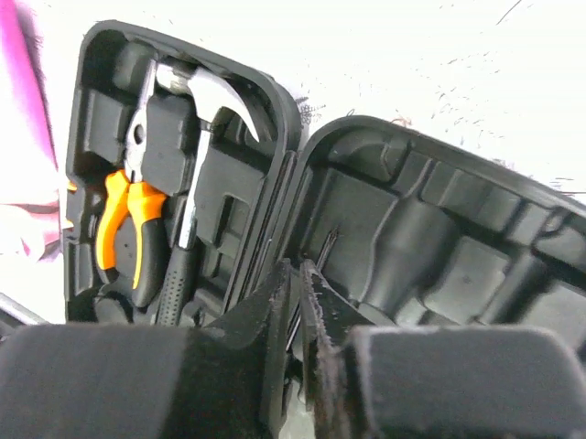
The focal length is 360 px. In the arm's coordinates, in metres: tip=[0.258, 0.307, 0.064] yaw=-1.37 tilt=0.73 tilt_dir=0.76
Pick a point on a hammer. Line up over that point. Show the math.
Hammer: pixel (212, 93)
Spot straight below the gripper: (326, 243)
Error right in the picture ≈ -0.062 m
Error up in the picture ≈ 0.074 m
Picture right, in the arm's axes = (cos(yaw), sin(yaw)) = (cos(-1.37), sin(-1.37)) = (0.199, -0.980)
Picture up, in the arm's axes = (-sin(yaw), cos(yaw)) = (0.980, 0.199)
Move = error right × picture right + error up × picture up = -0.062 × (0.199, -0.980) + 0.074 × (0.980, 0.199) = (0.060, 0.075) m
Target = tip + move = (0.258, 0.307) + (0.060, 0.075) = (0.318, 0.382) m
Distance to move = √(0.060² + 0.075²) = 0.096 m
Already lined up (within 0.02 m)? 0.096 ≥ 0.02, so no
